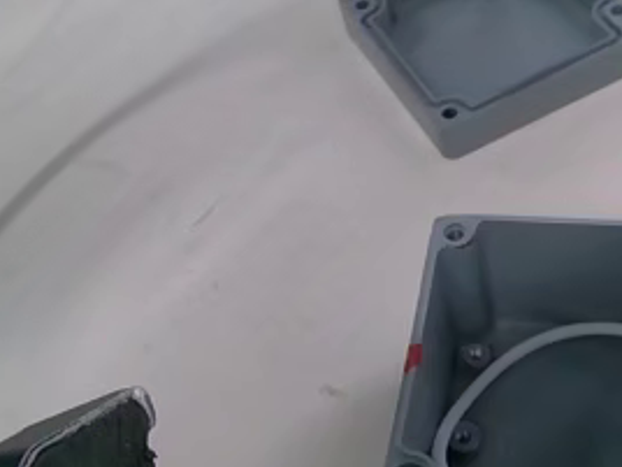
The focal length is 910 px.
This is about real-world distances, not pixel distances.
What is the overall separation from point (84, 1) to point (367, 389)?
0.665 ft

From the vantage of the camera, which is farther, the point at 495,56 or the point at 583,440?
the point at 495,56

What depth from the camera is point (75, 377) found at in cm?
24.9

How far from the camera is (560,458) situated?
7.53 inches

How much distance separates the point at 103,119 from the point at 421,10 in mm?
112

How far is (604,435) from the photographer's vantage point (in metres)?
0.193

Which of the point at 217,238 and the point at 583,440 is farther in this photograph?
the point at 217,238

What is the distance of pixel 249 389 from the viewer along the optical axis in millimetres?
231

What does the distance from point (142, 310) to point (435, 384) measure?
0.101m

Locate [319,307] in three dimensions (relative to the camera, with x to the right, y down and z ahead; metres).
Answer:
(0.002, 0.020, 0.244)

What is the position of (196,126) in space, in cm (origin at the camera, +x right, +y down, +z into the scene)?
(-3.6, -3.4, 29.7)

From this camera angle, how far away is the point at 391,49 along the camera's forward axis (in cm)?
28.4

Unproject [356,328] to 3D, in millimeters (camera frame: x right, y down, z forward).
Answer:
(12, 25, 238)

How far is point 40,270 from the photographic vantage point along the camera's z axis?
0.912 feet

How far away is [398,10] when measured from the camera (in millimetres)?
307

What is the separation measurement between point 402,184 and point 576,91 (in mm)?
60

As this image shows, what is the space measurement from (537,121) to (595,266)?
84 mm

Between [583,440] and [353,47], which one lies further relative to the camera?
[353,47]

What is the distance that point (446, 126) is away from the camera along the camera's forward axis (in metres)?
0.260

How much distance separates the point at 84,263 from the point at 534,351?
0.457ft

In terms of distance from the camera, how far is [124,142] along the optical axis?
30.1cm
